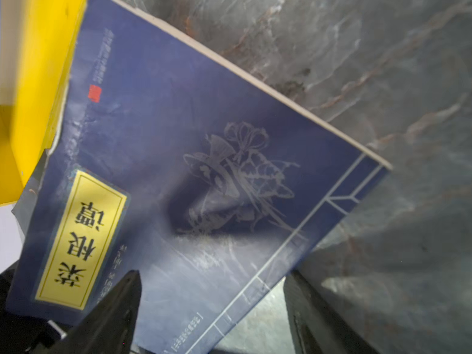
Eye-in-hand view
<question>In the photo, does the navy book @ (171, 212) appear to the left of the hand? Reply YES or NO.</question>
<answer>YES</answer>
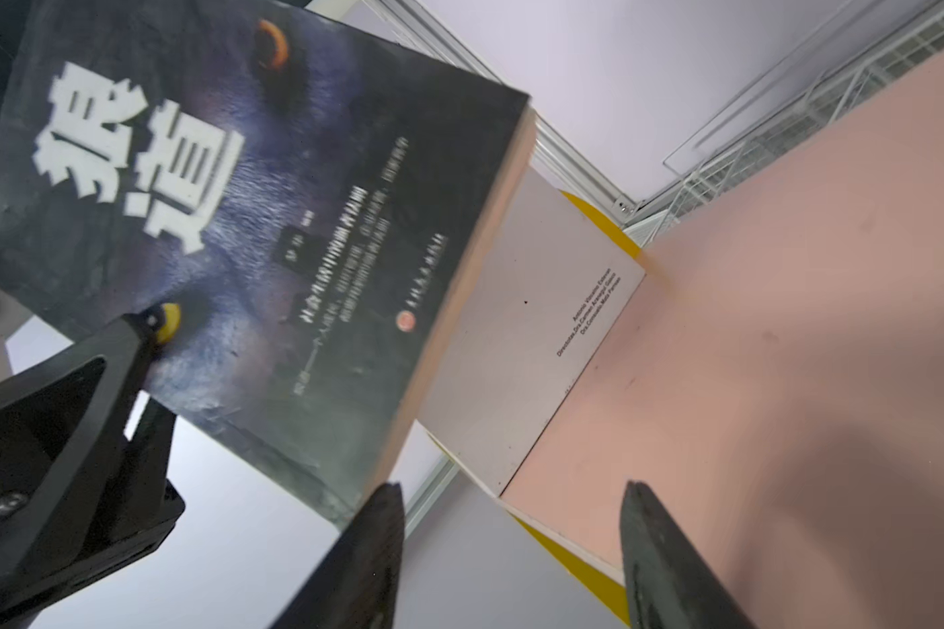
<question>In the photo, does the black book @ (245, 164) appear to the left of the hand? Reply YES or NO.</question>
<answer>YES</answer>
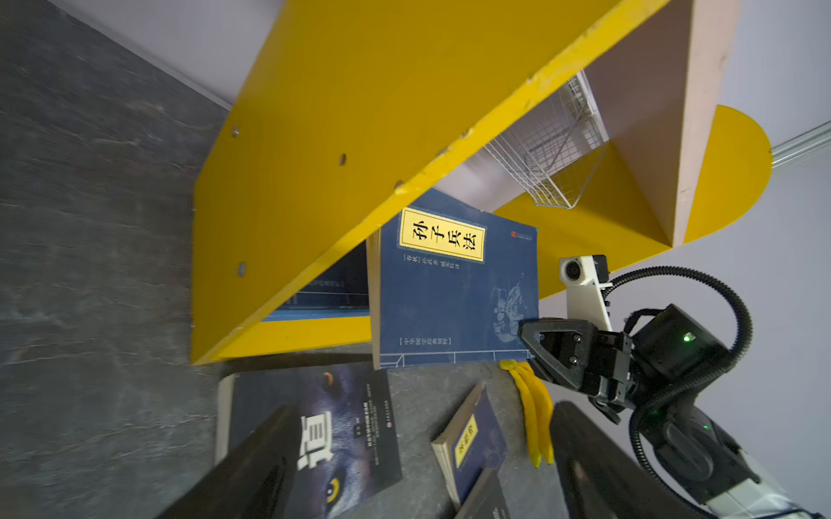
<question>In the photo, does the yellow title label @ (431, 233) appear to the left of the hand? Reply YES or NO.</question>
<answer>NO</answer>
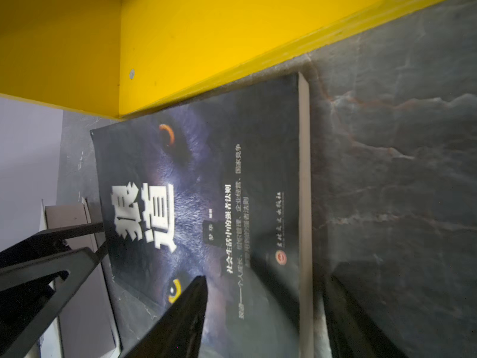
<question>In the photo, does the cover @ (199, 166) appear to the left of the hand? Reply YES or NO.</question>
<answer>YES</answer>
